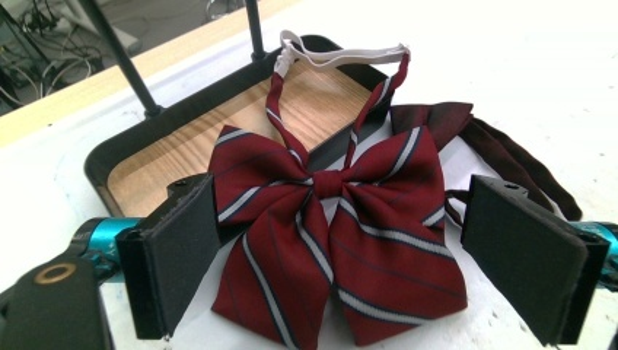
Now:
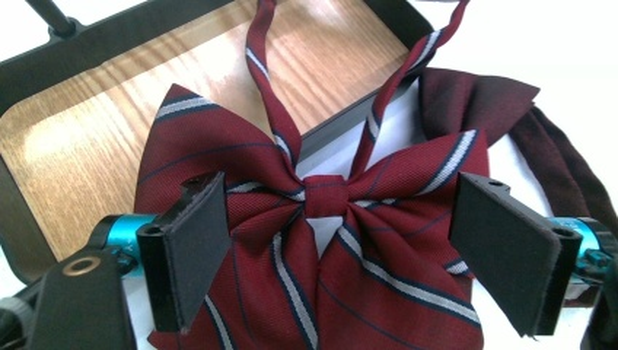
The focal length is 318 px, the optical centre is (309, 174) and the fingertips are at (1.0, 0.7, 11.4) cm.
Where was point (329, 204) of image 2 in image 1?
[330, 185]
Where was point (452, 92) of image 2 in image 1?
[413, 117]
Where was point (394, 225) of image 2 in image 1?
[378, 195]
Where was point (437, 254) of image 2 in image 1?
[414, 214]
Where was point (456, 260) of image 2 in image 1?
[427, 216]
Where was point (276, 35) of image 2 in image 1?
[285, 101]
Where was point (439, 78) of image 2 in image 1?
[403, 110]
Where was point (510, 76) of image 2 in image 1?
[451, 101]
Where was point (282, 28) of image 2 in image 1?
[289, 96]
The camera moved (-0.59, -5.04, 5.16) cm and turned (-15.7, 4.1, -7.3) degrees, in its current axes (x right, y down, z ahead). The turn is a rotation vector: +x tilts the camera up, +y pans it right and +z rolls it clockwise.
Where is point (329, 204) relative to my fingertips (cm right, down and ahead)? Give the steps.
In image 1: (330, 185)
Lens distortion: small
Corrected for the turn = (330, 185) rotated by (15.7, -4.1, 7.3) degrees = (311, 98)
Shift in y = 98 - 204 = -106 px
Pixels from centre = 98 - 174 = -76 px
Depth = (focal length * move down - pixels from centre * move ahead) / shift = (318 * (-5.04) - (-76) * 5.16) / (-106) = (-1602.72 - (-392.16)) / (-106) = -1210.56 / (-106) = 11.4 cm
Right of the camera = (x - centre x) * depth / focal length = (329 - 309) * 11.4 / 318 = 0.7 cm
Down from the camera = (y - centre y) * depth / focal length = (204 - 174) * 11.4 / 318 = 1.1 cm
Offset = (right, down, depth) - fingertips = (0.7, 1.1, 11.4) - (1.0, 0.7, 11.4) = (-0.3, 0.4, 0.0) cm
Is that point where the fingertips would close? yes
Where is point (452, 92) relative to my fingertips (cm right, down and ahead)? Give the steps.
In image 1: (413, 117)
Lens distortion: small
Corrected for the turn = (413, 117) rotated by (15.7, -4.1, 7.3) degrees = (409, 36)
Shift in y = 36 - 92 = -56 px
Pixels from centre = 36 - 174 = -138 px
Depth = (focal length * move down - pixels from centre * move ahead) / shift = (318 * (-5.04) - (-138) * 5.16) / (-56) = (-1602.72 - (-712.08)) / (-56) = -890.64 / (-56) = 15.9 cm
Right of the camera = (x - centre x) * depth / focal length = (452 - 309) * 15.9 / 318 = 7.2 cm
Down from the camera = (y - centre y) * depth / focal length = (92 - 174) * 15.9 / 318 = -4.1 cm
Offset = (right, down, depth) - fingertips = (7.2, -4.1, 15.9) - (1.0, 0.7, 11.4) = (6.2, -4.8, 4.5) cm
Is that point where the fingertips would close? no
